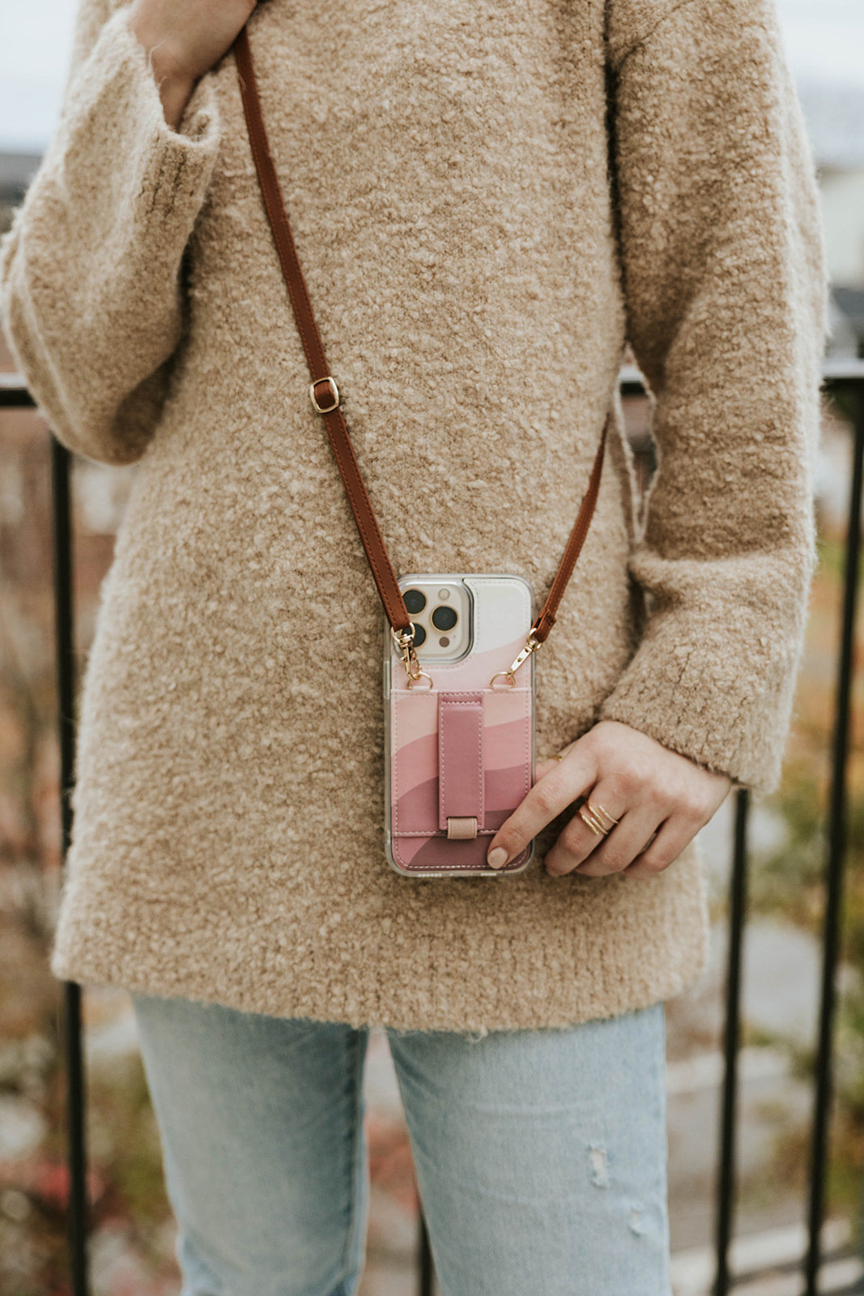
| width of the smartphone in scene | 7.5 centimeters |
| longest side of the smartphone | 15.3 centimeters |
